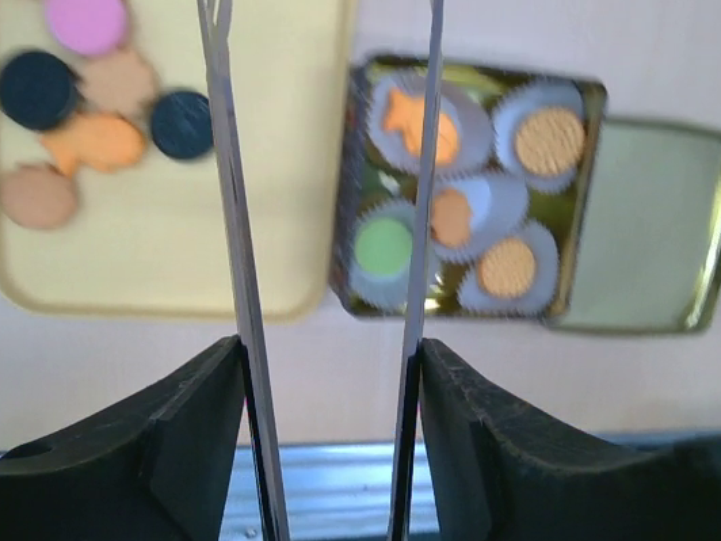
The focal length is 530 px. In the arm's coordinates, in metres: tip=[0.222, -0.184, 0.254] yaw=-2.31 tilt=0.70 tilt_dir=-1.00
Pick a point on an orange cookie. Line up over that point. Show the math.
Orange cookie: pixel (118, 82)
Where the gripper would land: (271, 239)
Error right in the image ≈ -0.091 m
Error up in the image ≈ 0.103 m
Image right, in the arm's axes = (cos(yaw), sin(yaw)) = (cos(-2.31), sin(-2.31)) = (-0.674, -0.739)
Image up, in the arm's axes = (-sin(yaw), cos(yaw)) = (0.739, -0.674)
Move = error right × image right + error up × image up = -0.091 × (-0.674, -0.739) + 0.103 × (0.739, -0.674) = (0.137, -0.002) m
New position = tip + move = (0.222, -0.184) + (0.137, -0.002) = (0.359, -0.186) m
Length of the move = √(0.137² + (-0.002)²) = 0.137 m
Lined up already (within 0.02 m)? 0.137 ≥ 0.02, so no
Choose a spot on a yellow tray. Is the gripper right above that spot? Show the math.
Yellow tray: pixel (141, 251)
Where the gripper would land: (271, 239)
Error right in the image ≈ -0.089 m
Error up in the image ≈ -0.006 m
Image right, in the arm's axes = (cos(yaw), sin(yaw)) = (cos(-2.31), sin(-2.31)) = (-0.674, -0.739)
Image up, in the arm's axes = (-sin(yaw), cos(yaw)) = (0.739, -0.674)
Move = error right × image right + error up × image up = -0.089 × (-0.674, -0.739) + (-0.006) × (0.739, -0.674) = (0.056, 0.070) m
New position = tip + move = (0.222, -0.184) + (0.056, 0.070) = (0.278, -0.114) m
Length of the move = √(0.056² + 0.070²) = 0.090 m
Lined up (within 0.02 m)? 0.090 ≥ 0.02, so no
